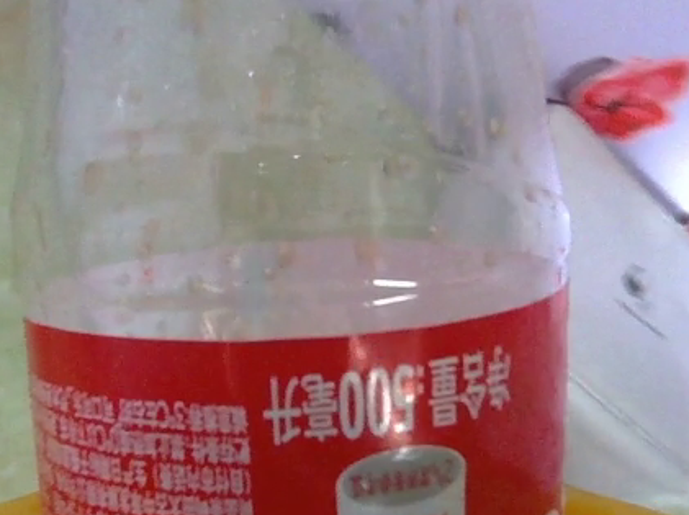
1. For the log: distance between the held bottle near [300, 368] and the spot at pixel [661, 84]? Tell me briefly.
20.7 inches
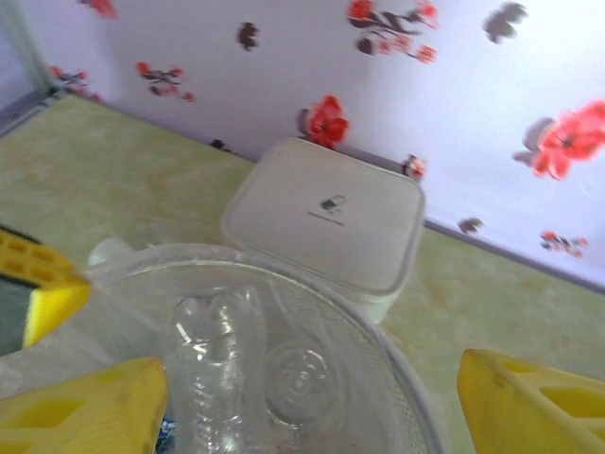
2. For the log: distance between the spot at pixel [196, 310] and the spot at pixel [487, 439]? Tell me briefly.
7.9 inches
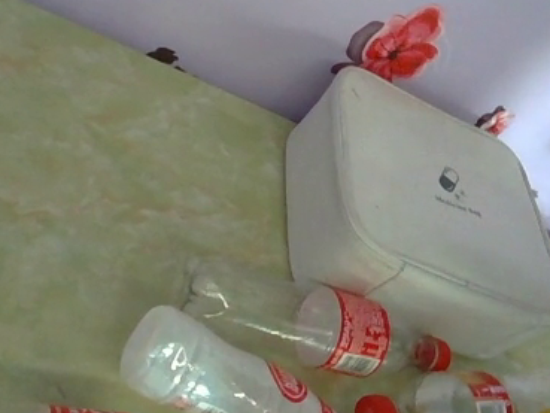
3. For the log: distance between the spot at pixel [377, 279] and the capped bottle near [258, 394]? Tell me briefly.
5.9 inches
